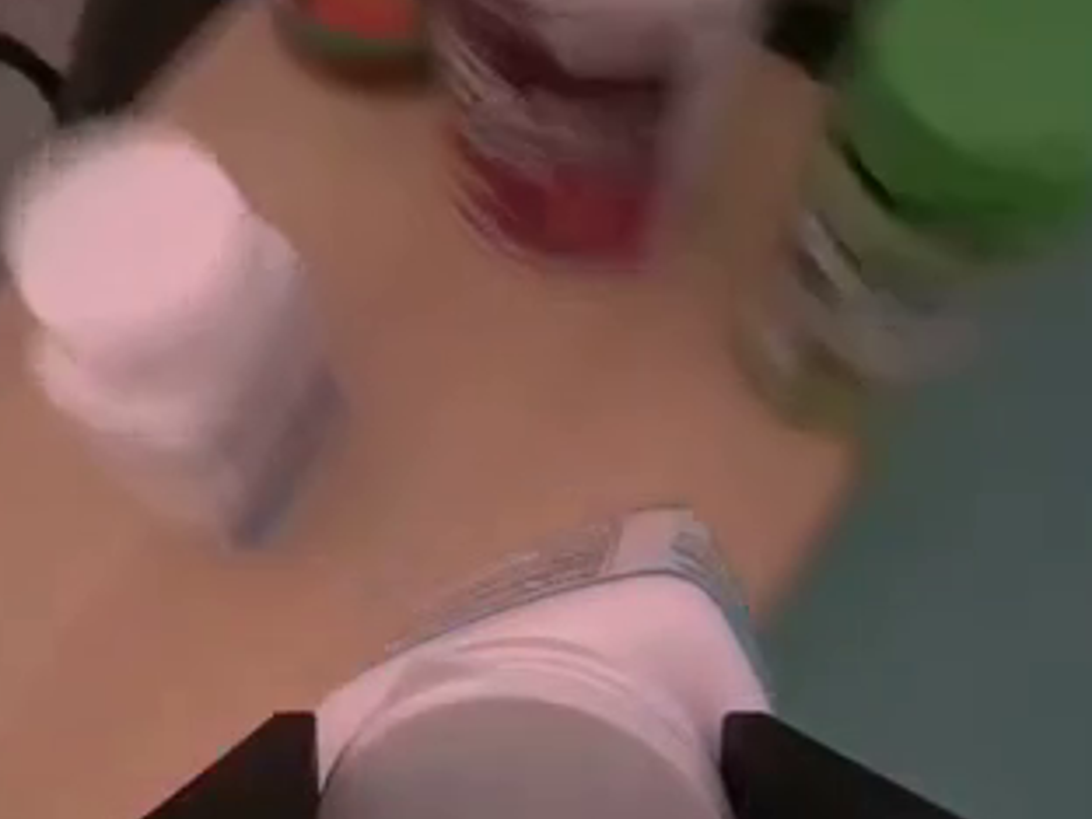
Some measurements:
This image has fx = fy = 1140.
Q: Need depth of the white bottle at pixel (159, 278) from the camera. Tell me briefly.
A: Approximately 17.9 centimetres.
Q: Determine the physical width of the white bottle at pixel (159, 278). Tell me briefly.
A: About 4.8 centimetres across.
